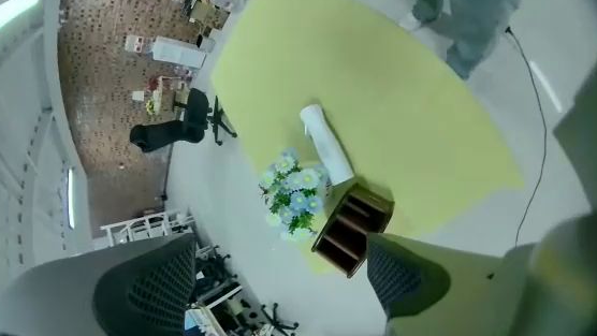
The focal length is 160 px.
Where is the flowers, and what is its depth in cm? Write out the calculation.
Pixel: (293, 190)
Edges: (259, 185), (323, 204)
Apparent size = √((323 − 259)² + (204 − 185)²) = 67 px
Physical size ≈ 12.8 cm
Distance = focal length × physical size / apparent size = 160 × 12.8 / 67 = 30.6 cm
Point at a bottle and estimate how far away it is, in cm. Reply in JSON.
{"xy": [328, 142], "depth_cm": 35.4}
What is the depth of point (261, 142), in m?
0.551
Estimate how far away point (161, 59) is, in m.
1.903
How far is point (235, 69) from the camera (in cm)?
60.8
